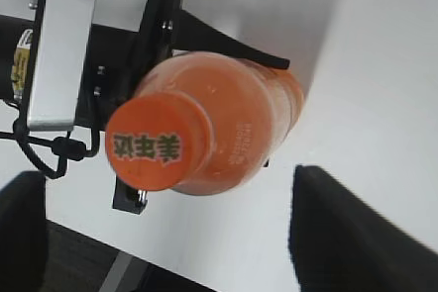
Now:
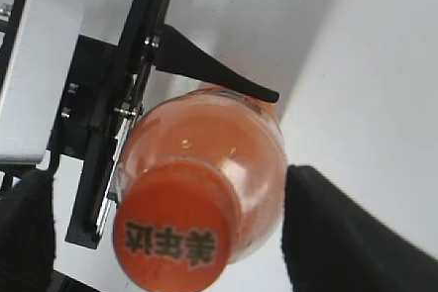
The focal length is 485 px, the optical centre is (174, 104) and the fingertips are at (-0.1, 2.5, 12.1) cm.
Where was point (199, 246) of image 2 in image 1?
[168, 146]
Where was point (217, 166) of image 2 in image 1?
[195, 98]
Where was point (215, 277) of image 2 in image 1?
[185, 174]
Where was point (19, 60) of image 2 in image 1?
[45, 43]
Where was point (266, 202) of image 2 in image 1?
[243, 131]
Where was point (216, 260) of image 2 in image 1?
[182, 157]
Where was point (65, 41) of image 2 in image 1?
[81, 22]
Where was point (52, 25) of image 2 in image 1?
[68, 11]
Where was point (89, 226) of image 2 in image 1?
[132, 193]
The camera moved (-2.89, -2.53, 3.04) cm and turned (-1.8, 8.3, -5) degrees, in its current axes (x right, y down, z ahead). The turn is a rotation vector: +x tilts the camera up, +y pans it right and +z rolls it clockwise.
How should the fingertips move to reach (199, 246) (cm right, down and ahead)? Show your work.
Match in image 1: (168, 146)
Lens distortion: small
Corrected for the turn = (168, 146) rotated by (1.8, -8.3, 5) degrees = (94, 127)
Disparity in y = 127 - 246 = -119 px
Pixels from centre = 127 - 104 = 23 px
Depth = (focal length * move down - pixels from centre * move ahead) / disparity = (485 * (-2.53) - 23 * 3.04) / (-119) = (-1227.05 - 69.92) / (-119) = -1296.97 / (-119) = 10.9 cm
Right of the camera = (x - centre x) * depth / focal length = (199 - 174) * 10.9 / 485 = 0.6 cm
Down from the camera = (y - centre y) * depth / focal length = (246 - 104) * 10.9 / 485 = 3.2 cm
From the fingertips = (right, down, depth) - fingertips = (0.6, 3.2, 10.9) - (-0.1, 2.5, 12.1) = (0.7, 0.7, -1.2) cm
Would the fingertips close on that exact spot? yes
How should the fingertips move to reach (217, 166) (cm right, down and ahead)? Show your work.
Match in image 1: (195, 98)
Lens distortion: small
Corrected for the turn = (195, 98) rotated by (1.8, -8.3, 5) degrees = (126, 81)
Disparity in x = 126 - 217 = -91 px
Pixels from centre = 126 - 174 = -48 px
Depth = (focal length * move right - pixels from centre * move ahead) / disparity = (485 * (-2.89) - (-48) * 3.04) / (-91) = (-1401.65 - (-145.92)) / (-91) = -1255.73 / (-91) = 13.8 cm
Right of the camera = (x - centre x) * depth / focal length = (217 - 174) * 13.8 / 485 = 1.2 cm
Down from the camera = (y - centre y) * depth / focal length = (166 - 104) * 13.8 / 485 = 1.8 cm
From the fingertips = (right, down, depth) - fingertips = (1.2, 1.8, 13.8) - (-0.1, 2.5, 12.1) = (1.3, -0.7, 1.7) cm
Would the fingertips close on that exact spot? no
